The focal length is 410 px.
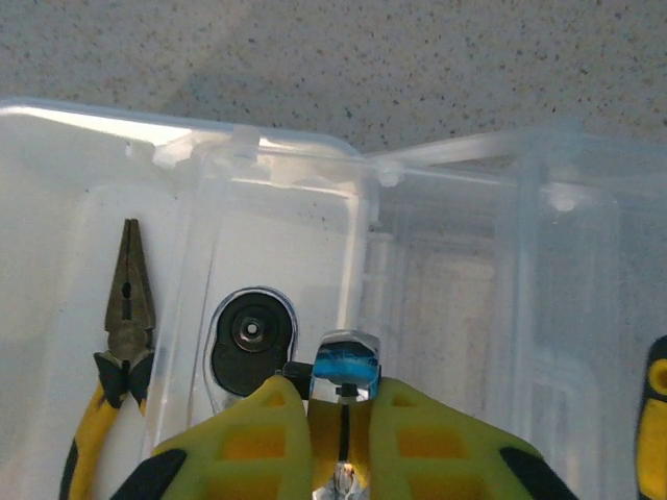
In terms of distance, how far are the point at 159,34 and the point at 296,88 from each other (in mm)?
84

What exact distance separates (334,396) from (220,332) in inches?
1.99

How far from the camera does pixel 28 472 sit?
0.617ft

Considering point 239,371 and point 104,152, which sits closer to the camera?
point 239,371

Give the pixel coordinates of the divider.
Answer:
(365, 260)

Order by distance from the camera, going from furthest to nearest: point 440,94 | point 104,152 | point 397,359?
point 440,94
point 397,359
point 104,152

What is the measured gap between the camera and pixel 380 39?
0.238 meters

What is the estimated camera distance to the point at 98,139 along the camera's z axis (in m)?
0.157

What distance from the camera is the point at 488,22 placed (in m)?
0.244

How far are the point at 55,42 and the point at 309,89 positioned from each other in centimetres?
14.4

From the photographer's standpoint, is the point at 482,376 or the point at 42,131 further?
the point at 482,376

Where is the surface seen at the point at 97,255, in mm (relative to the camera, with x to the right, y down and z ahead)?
(-120, 1, 205)

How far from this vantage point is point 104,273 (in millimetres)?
204

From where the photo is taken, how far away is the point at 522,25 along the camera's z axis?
245 mm

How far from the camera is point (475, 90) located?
23.6 cm

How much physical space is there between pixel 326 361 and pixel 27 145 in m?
0.153

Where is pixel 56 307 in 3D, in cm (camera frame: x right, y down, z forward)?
(-13.7, 2.6, 19.8)

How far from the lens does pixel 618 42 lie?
0.810ft
